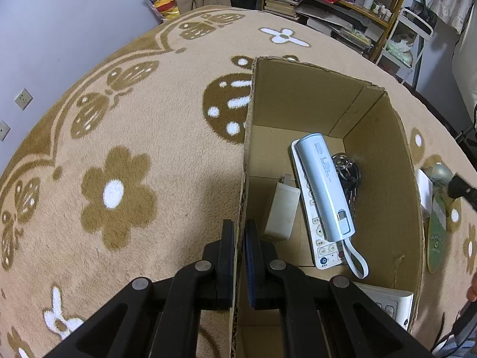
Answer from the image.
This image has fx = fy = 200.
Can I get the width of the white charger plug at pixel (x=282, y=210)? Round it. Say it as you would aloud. Three centimetres.
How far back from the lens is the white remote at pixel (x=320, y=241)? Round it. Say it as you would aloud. Nineteen centimetres.
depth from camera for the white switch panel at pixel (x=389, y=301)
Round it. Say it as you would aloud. Eleven centimetres.
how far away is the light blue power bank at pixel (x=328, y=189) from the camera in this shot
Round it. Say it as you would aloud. Eighteen centimetres.
